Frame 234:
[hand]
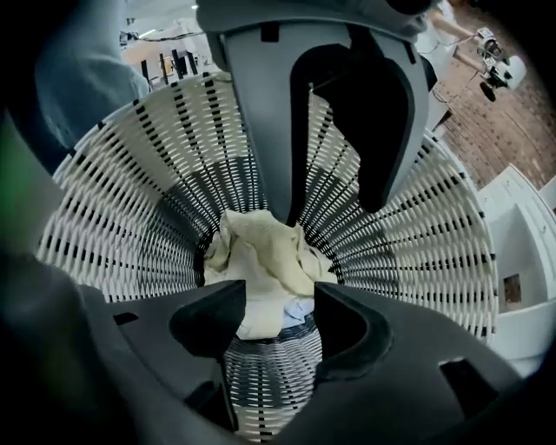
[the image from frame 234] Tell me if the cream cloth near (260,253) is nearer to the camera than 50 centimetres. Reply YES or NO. YES
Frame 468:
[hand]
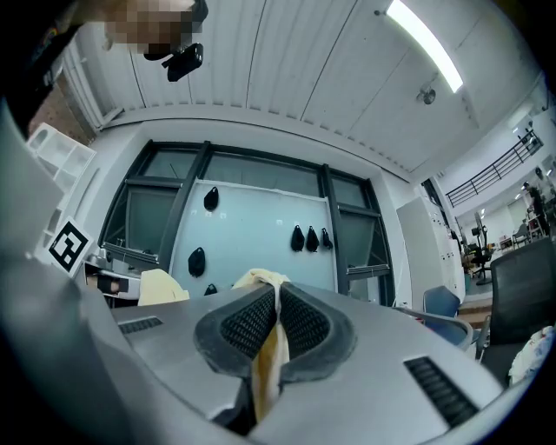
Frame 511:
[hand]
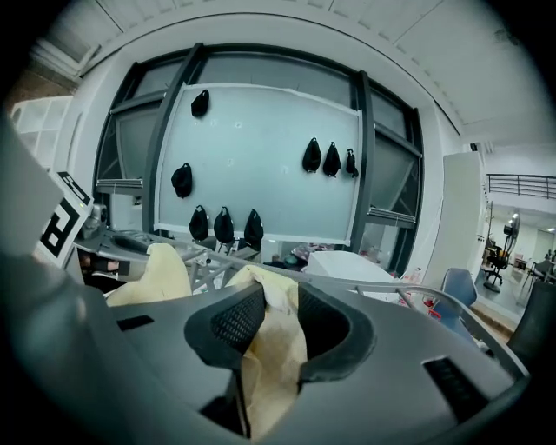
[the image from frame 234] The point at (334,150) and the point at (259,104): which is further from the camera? The point at (334,150)
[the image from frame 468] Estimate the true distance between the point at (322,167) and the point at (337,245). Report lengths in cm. 115.5 centimetres
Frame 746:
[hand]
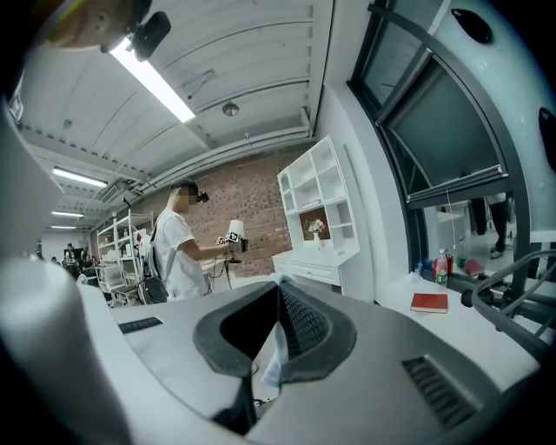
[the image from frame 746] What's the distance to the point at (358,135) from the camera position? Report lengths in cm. 102.0 centimetres
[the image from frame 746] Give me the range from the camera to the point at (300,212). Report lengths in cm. 176.7 centimetres
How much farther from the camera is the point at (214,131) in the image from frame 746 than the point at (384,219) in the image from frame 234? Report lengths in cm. 171.7 centimetres
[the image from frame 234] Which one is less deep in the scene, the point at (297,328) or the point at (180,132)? The point at (180,132)
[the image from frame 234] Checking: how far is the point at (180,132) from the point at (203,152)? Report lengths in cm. 5.0 centimetres
